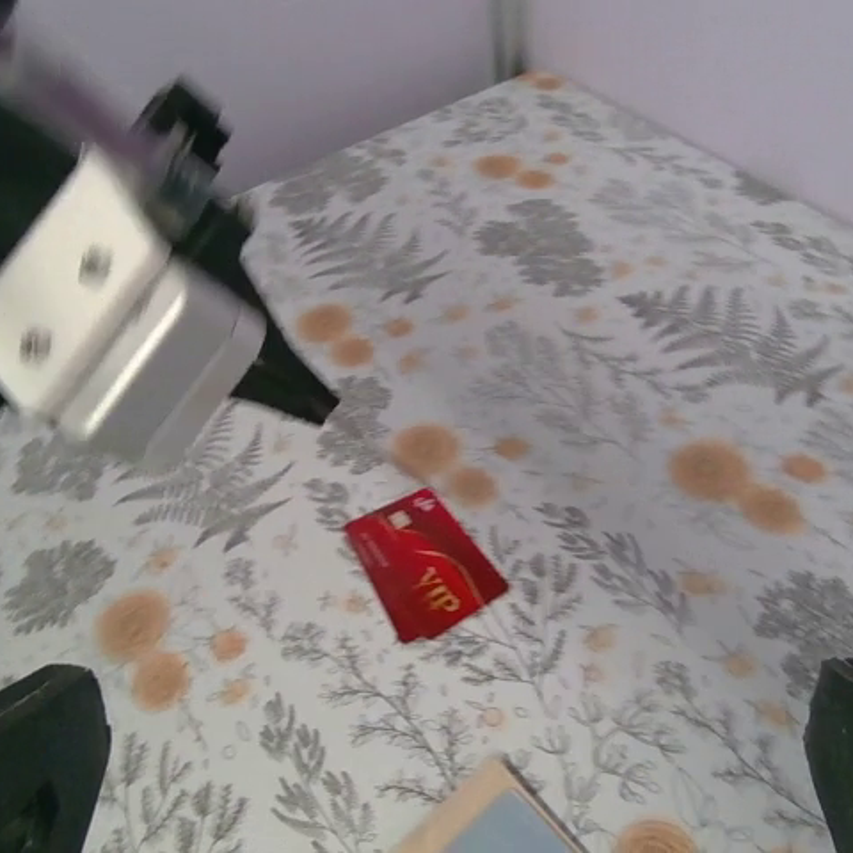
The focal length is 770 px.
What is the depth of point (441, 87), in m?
0.793
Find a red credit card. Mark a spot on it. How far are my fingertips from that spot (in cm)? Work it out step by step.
Where the fingertips would meet: pixel (462, 704), depth ≈ 9.5 cm
Red credit card: pixel (430, 573), depth ≈ 42.3 cm
Ahead = object depth − fingertip depth = 42.3 − 9.5 = 32.8 cm
Right of the fingertips ≈ -1.1 cm
Down from the fingertips ≈ 4.3 cm
Total distance = √(ahead² + right² + down²) = √(32.8² + (-1.1)² + 4.3²) = 33.1 cm
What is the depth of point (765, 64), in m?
0.588
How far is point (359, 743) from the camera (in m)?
0.367
